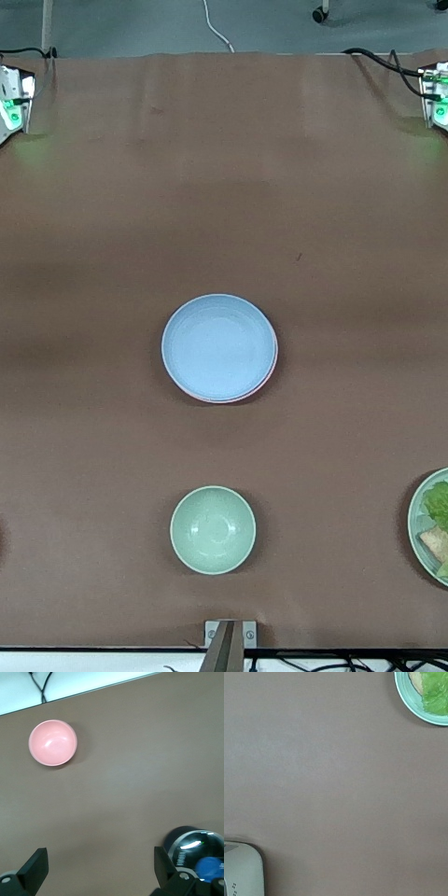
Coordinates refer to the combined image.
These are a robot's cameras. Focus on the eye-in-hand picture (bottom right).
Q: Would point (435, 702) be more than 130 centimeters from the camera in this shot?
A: no
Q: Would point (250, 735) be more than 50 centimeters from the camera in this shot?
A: yes
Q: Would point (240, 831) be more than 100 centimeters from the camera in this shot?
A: no
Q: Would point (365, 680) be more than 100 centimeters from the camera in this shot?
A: no
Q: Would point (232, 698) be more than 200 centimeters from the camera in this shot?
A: no
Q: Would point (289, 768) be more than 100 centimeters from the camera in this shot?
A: no
